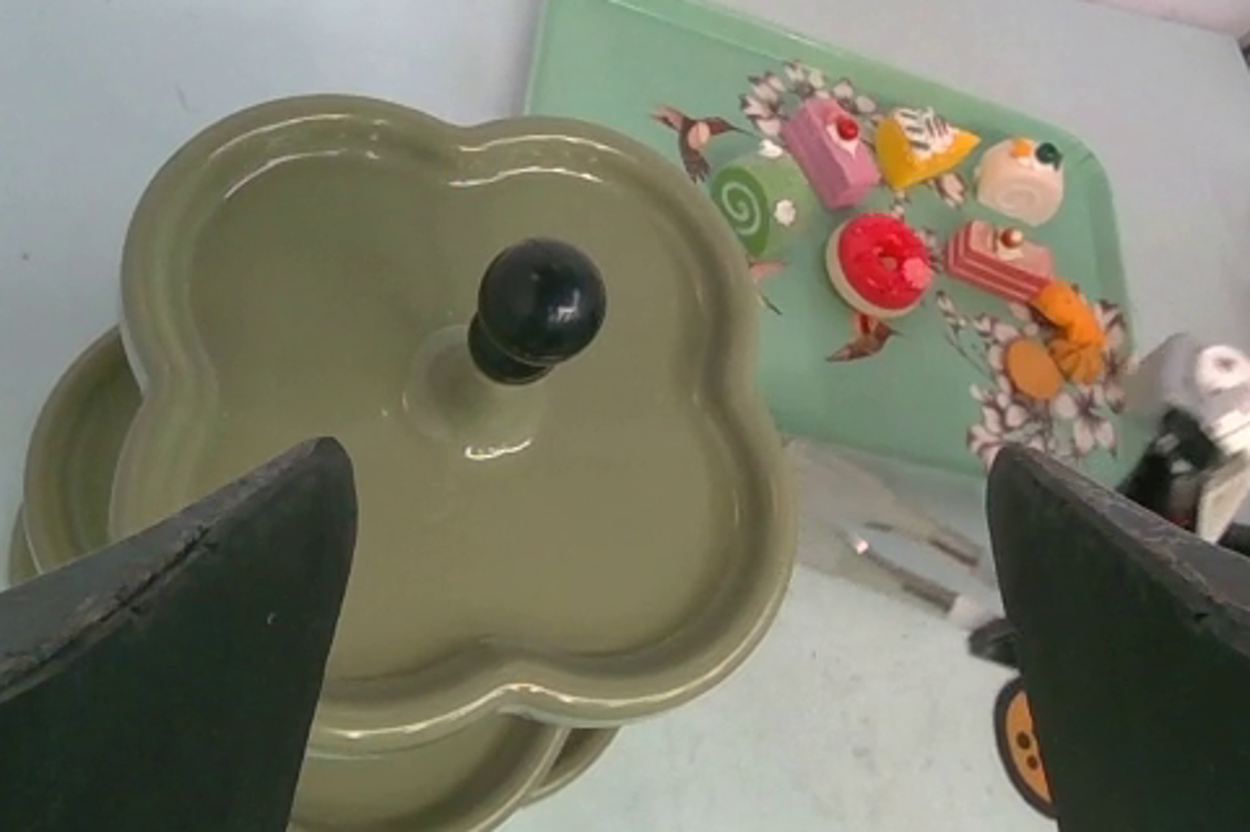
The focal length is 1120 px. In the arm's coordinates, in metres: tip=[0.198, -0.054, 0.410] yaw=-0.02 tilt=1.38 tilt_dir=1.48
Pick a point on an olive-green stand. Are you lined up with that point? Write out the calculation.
Olive-green stand: at (352, 256)
Going straight down, the gripper lands at: (445, 673)
Error right in the image ≈ -0.036 m
Error up in the image ≈ 0.111 m
Image right, in the arm's axes = (cos(yaw), sin(yaw)) = (cos(-0.02), sin(-0.02)) = (1.000, -0.020)
Image up, in the arm's axes = (-sin(yaw), cos(yaw)) = (0.020, 1.000)
Move = error right * image right + error up * image up = -0.036 * (1.000, -0.020) + 0.111 * (0.020, 1.000) = (-0.034, 0.112) m
Target = tip + move = (0.198, -0.054) + (-0.034, 0.112) = (0.164, 0.058) m
Length of the move = sqrt((-0.034)^2 + 0.112^2) = 0.117 m
Lined up (within 0.02 m)? 0.117 >= 0.02, so no
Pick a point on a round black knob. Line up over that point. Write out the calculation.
Round black knob: at (539, 302)
Going straight down, the gripper lands at: (445, 673)
Error right in the image ≈ 0.002 m
Error up in the image ≈ 0.069 m
Image right, in the arm's axes = (cos(yaw), sin(yaw)) = (cos(-0.02), sin(-0.02)) = (1.000, -0.020)
Image up, in the arm's axes = (-sin(yaw), cos(yaw)) = (0.020, 1.000)
Move = error right * image right + error up * image up = 0.002 * (1.000, -0.020) + 0.069 * (0.020, 1.000) = (0.003, 0.069) m
Target = tip + move = (0.198, -0.054) + (0.003, 0.069) = (0.201, 0.015) m
Length of the move = sqrt(0.003^2 + 0.069^2) = 0.069 m
Lined up before moving (within 0.02 m)? 0.069 >= 0.02, so no
